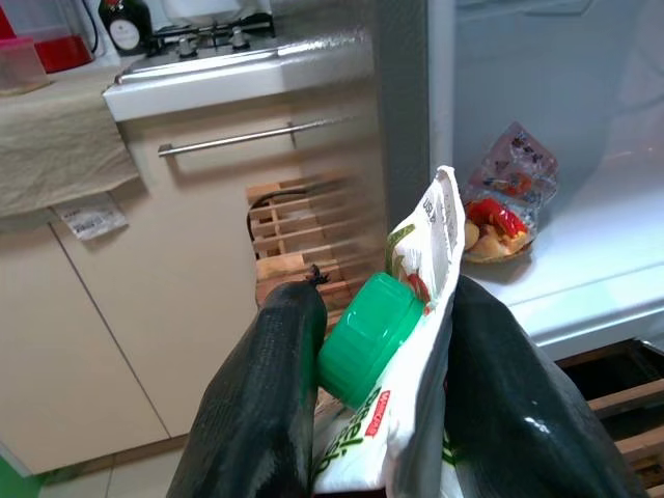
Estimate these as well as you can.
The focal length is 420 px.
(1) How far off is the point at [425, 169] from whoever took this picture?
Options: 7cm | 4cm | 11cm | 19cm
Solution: 19cm
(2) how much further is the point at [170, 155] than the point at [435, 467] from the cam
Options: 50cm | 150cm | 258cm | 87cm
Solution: 50cm
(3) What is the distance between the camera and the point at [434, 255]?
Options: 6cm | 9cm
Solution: 9cm
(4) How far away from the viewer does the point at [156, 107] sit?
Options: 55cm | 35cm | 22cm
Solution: 55cm
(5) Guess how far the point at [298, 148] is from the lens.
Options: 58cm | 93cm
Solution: 58cm
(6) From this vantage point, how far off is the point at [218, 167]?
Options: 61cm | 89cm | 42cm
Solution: 61cm
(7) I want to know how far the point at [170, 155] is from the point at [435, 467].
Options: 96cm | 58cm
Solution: 58cm
